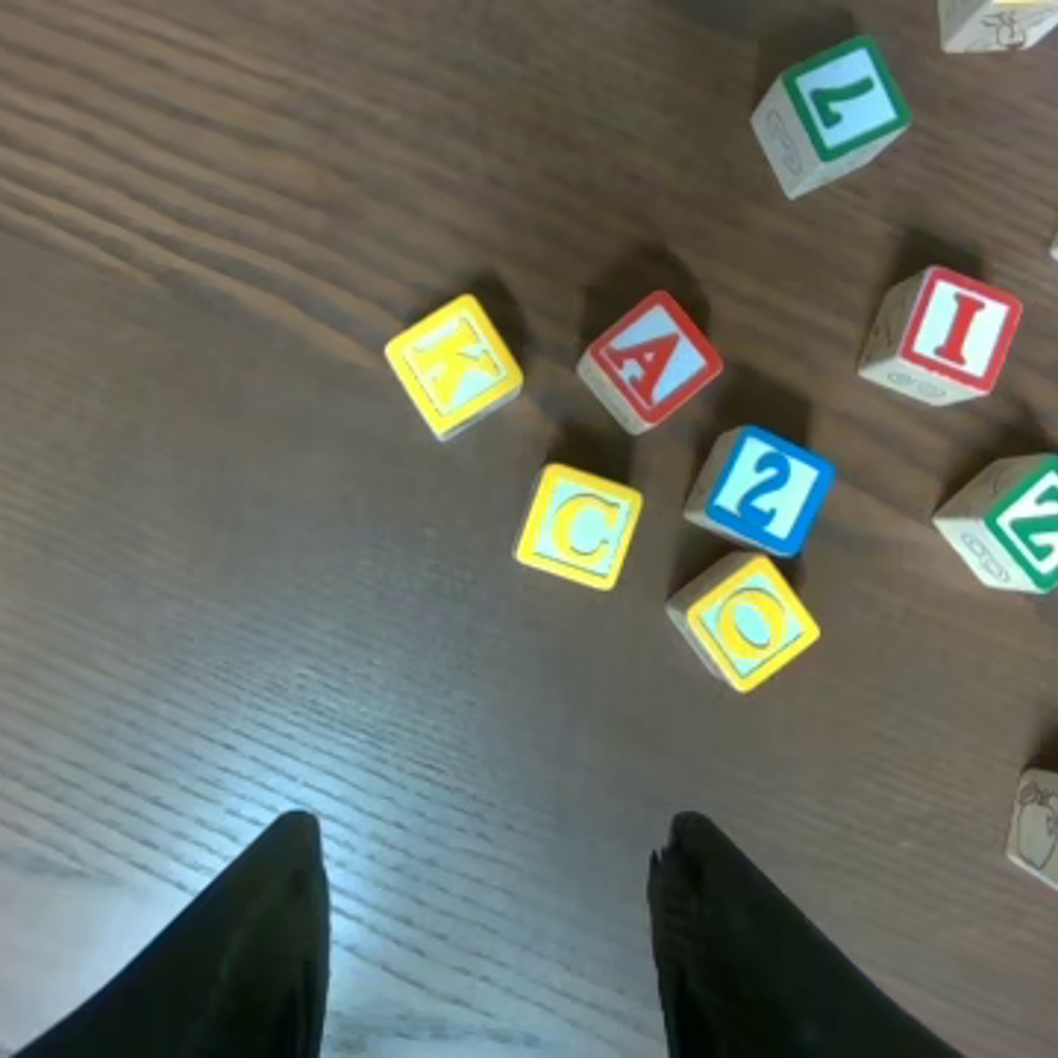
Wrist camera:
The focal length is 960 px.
Down or up in the picture: which way must the green-faced cube at pixel (833,116) go to end up at the yellow block at pixel (454,362)? Answer: down
Which way across the photo must the green-faced cube at pixel (833,116) be dragged so that it reaches the yellow block at pixel (454,362)? Answer right or left. Answer: left
Does the yellow block at pixel (454,362) have a width larger than 2 inches? Answer: No.
